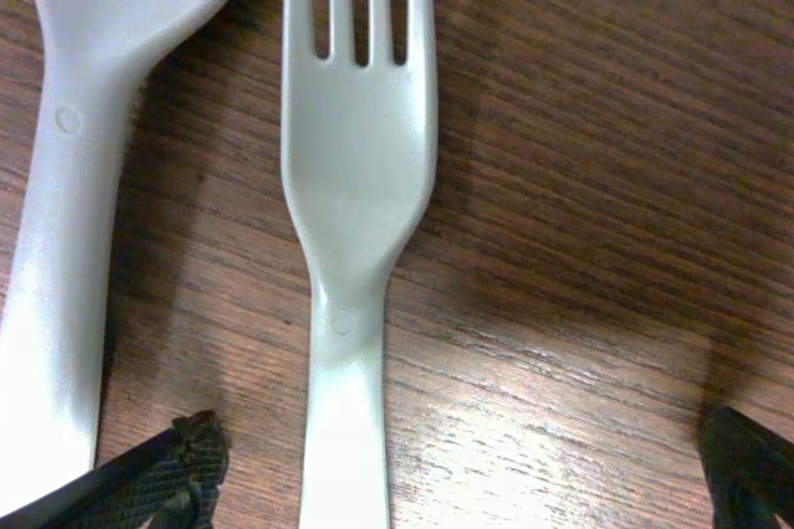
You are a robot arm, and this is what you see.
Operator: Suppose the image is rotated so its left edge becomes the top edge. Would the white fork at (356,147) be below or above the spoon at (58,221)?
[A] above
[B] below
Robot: B
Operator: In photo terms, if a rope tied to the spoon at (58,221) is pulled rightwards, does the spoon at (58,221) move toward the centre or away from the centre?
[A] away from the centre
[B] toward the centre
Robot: B
